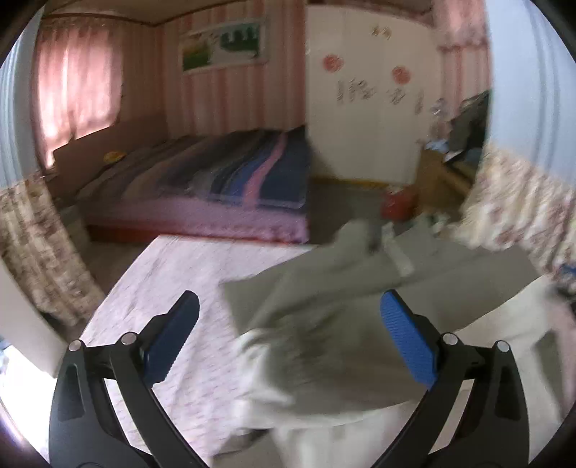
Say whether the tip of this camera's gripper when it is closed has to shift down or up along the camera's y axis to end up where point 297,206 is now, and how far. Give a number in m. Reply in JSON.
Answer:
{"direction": "up", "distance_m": 0.159}

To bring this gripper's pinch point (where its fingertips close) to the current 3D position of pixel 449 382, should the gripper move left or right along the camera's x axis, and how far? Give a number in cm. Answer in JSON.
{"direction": "right", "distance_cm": 4.8}

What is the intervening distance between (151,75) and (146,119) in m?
0.75

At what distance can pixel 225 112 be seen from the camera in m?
2.66

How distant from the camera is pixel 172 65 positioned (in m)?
2.22

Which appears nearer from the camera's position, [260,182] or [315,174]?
[260,182]

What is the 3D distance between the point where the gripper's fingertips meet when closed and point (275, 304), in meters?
0.12

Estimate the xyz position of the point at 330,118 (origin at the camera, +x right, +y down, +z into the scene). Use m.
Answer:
(0.438, -1.179, 2.110)

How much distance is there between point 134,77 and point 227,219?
269.7 cm

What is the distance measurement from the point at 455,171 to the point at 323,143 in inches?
56.67

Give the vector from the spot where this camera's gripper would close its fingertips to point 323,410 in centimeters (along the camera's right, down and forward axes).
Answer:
(2.8, 10.9, 0.3)

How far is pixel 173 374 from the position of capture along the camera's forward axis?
19.6 centimetres

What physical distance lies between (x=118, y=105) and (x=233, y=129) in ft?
5.46

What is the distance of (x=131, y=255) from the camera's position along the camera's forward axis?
140.5 cm

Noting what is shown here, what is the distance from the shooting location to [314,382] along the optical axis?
15.2cm

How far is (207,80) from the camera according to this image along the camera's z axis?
7.849 ft

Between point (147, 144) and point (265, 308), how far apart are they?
10.371ft

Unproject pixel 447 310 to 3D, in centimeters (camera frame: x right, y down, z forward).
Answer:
(20.8, 10.4, 22.3)

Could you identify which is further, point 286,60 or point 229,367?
point 286,60

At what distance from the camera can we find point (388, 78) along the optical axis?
175.9 centimetres

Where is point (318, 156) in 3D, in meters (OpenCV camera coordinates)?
(0.332, -0.822, 2.352)

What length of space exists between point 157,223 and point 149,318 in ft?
4.16

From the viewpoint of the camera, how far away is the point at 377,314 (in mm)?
238

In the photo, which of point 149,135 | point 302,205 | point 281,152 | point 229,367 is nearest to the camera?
point 229,367

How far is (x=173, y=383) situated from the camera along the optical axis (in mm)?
187

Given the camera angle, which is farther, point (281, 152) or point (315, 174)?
point (315, 174)

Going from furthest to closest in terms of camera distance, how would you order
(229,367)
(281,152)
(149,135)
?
(149,135)
(281,152)
(229,367)
